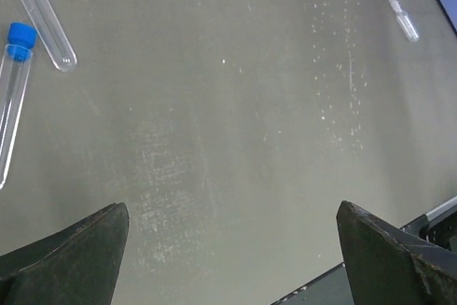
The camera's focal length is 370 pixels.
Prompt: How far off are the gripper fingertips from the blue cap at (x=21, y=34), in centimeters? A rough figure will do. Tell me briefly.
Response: The separation between the fingertips and the blue cap at (x=21, y=34) measures 14 cm.

